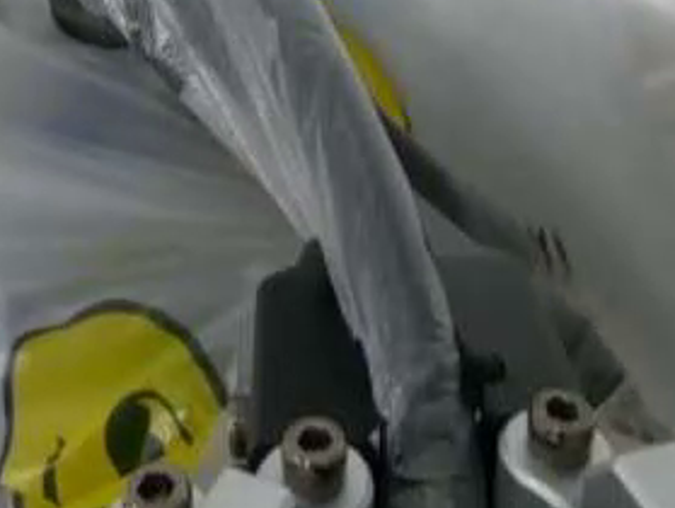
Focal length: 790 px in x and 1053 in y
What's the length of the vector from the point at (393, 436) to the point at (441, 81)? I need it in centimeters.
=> 17 cm
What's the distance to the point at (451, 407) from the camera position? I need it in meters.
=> 0.10 m
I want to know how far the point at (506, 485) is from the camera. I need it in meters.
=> 0.09 m
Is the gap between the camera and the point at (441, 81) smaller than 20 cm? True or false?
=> false
